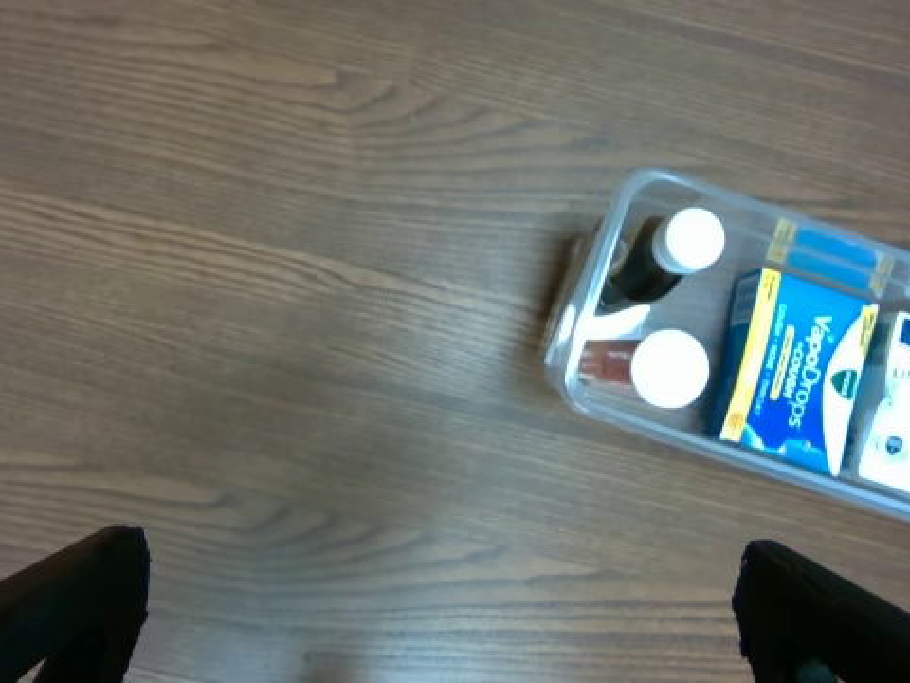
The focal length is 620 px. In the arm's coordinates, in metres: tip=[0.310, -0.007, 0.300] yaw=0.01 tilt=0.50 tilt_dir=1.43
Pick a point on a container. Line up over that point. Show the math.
Container: at (776, 238)
Spot straight below the gripper: (399, 412)
Error right in the image ≈ 0.213 m
Error up in the image ≈ 0.105 m
Image right, in the arm's axes = (cos(yaw), sin(yaw)) = (cos(0.01), sin(0.01)) = (1.000, 0.010)
Image up, in the arm's axes = (-sin(yaw), cos(yaw)) = (-0.010, 1.000)
Move = error right × image right + error up × image up = 0.213 × (1.000, 0.010) + 0.105 × (-0.010, 1.000) = (0.212, 0.107) m
Target = tip + move = (0.310, -0.007) + (0.212, 0.107) = (0.522, 0.100) m
Length of the move = √(0.212² + 0.107²) = 0.237 m
Lined up to begin with (within 0.02 m)? 0.237 ≥ 0.02, so no
